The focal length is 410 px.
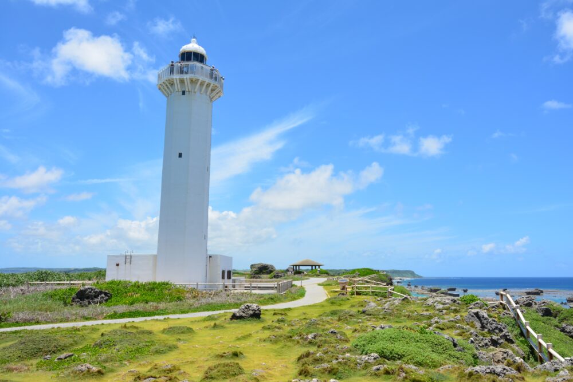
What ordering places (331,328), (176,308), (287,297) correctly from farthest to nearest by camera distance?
(287,297)
(176,308)
(331,328)

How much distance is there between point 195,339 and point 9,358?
6371 mm

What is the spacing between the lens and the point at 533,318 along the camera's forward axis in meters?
22.4

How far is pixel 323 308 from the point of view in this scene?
27188mm

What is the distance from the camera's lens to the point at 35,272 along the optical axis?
41375mm

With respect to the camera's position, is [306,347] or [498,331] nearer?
[306,347]

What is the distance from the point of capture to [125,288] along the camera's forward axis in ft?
99.9

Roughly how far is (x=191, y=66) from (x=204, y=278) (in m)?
19.5

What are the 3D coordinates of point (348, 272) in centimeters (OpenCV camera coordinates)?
(1015, 1350, 6806)

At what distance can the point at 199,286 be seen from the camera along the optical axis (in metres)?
34.9

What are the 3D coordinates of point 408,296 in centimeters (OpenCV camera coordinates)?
(826, 720, 2803)

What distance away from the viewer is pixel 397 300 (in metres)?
26.8

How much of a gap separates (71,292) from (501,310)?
27.6 m

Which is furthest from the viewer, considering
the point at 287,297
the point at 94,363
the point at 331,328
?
the point at 287,297

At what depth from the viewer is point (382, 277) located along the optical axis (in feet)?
172

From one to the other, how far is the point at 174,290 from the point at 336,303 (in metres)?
11.9

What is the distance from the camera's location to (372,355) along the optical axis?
1255 cm

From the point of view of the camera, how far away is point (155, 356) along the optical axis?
1396 cm

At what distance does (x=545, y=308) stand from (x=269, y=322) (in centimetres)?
1878

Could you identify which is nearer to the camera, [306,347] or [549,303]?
[306,347]

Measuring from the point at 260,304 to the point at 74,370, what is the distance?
1795 centimetres

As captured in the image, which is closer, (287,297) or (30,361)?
(30,361)

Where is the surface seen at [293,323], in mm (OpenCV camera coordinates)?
(339, 6287, 19531)
